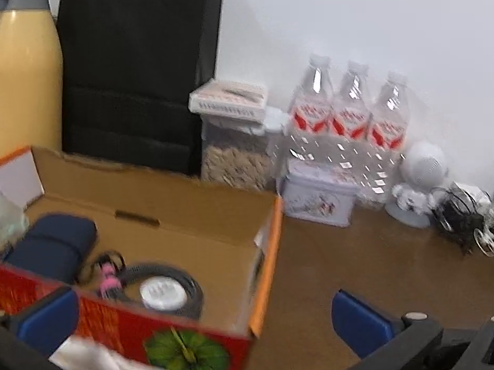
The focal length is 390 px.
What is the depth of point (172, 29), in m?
0.505
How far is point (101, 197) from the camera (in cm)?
47.9
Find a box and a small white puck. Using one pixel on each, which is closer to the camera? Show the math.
Box: pixel (216, 233), depth ≈ 45.8 cm
Small white puck: pixel (160, 292), depth ≈ 34.4 cm
Depths: 34.4 < 45.8
Closer to the camera: small white puck
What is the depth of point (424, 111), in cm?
56.7
